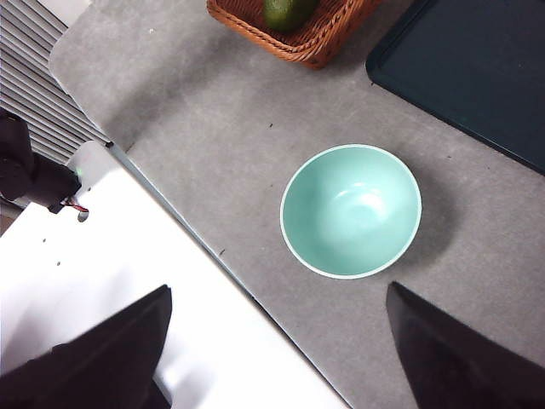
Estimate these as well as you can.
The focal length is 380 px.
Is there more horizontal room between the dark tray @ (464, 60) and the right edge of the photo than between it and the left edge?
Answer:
No.
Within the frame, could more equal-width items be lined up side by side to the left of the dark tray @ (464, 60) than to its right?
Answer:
Yes.
